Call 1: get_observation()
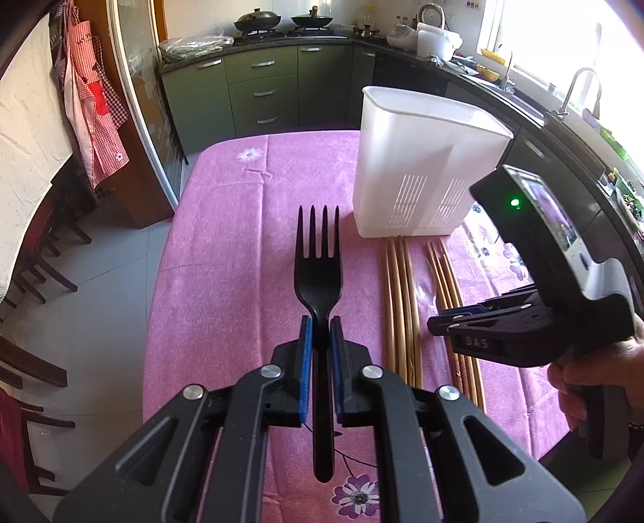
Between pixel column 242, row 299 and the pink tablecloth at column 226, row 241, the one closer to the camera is pixel column 242, row 299.
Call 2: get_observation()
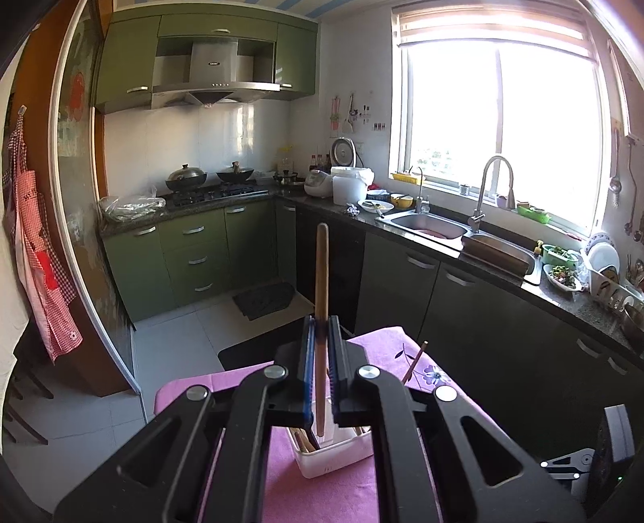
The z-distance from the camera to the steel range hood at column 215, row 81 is 124.3 centimetres.
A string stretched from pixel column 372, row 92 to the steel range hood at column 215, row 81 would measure 111.7 centimetres.
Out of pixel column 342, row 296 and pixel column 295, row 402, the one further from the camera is pixel column 342, row 296.
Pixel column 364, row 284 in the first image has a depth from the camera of 25.2 centimetres.
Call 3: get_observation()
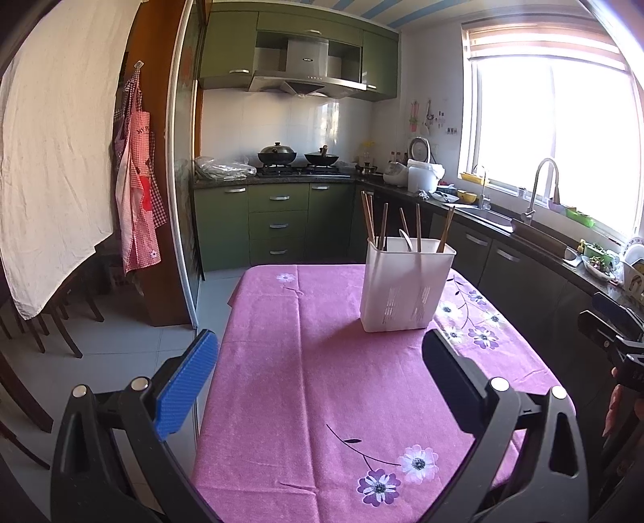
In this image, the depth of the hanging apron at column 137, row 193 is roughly 89.0 centimetres.
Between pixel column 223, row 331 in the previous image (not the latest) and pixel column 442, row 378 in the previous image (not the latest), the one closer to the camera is pixel column 442, row 378 in the previous image (not the latest).
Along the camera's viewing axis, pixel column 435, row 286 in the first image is 25.1 centimetres out.
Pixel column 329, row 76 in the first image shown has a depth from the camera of 138.5 centimetres.
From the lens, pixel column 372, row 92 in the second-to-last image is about 145.2 centimetres away.
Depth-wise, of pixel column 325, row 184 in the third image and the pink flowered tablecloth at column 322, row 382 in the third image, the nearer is the pink flowered tablecloth at column 322, row 382 in the third image.
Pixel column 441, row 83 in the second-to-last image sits 114.3 centimetres from the camera.
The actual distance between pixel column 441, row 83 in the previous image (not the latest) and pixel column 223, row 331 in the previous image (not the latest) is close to 223.9 centimetres.
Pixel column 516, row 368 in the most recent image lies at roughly 31.3 centimetres from the camera.
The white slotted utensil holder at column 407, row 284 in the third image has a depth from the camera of 37.7 centimetres.
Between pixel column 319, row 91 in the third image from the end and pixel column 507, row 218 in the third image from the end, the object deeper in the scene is pixel column 319, row 91 in the third image from the end.
